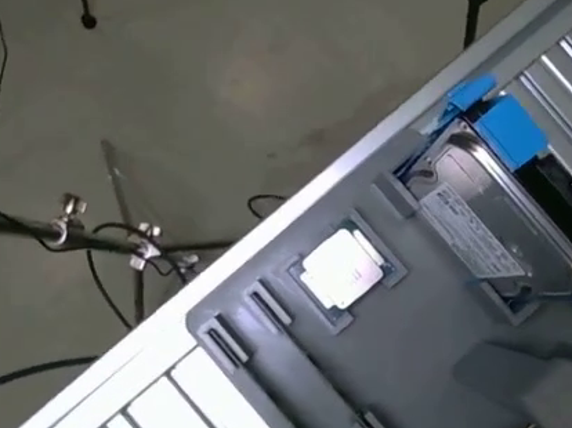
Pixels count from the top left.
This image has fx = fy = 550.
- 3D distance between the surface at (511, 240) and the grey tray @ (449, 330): 4.8 in
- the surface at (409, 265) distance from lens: 14.3 in
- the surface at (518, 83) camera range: 15.3 in
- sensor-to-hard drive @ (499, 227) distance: 10.1 in
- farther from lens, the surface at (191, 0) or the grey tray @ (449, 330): The surface at (191, 0)
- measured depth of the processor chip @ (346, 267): 13.9 in
